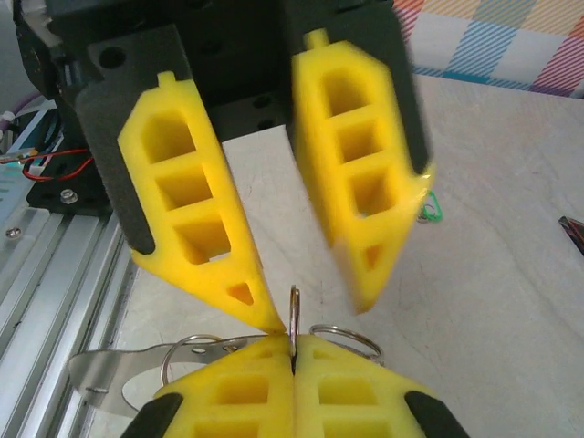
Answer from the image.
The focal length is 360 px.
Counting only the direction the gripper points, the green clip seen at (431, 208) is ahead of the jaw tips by 28cm.
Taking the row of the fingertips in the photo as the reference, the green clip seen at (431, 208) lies above it.
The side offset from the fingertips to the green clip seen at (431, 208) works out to 15cm to the right.
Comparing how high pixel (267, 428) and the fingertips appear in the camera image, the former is lower.
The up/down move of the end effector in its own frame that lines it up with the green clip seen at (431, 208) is 8cm down.
